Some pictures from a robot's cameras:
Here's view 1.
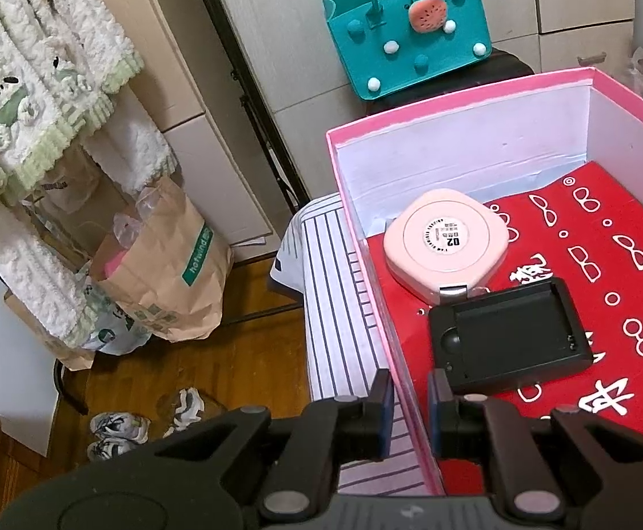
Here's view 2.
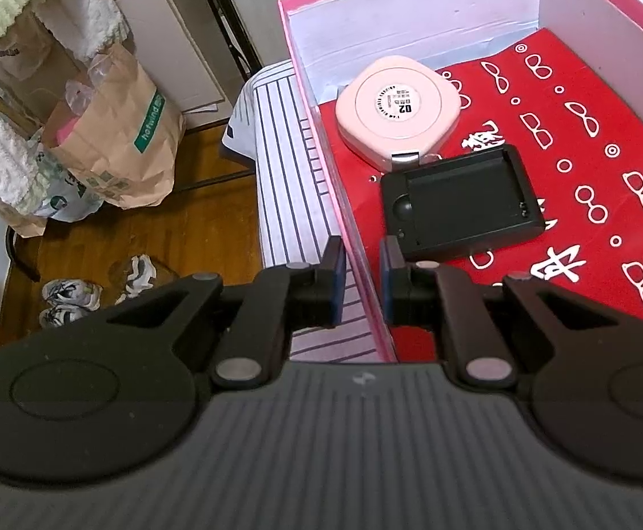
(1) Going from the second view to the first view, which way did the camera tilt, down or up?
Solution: up
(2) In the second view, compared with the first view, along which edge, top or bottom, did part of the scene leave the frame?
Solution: top
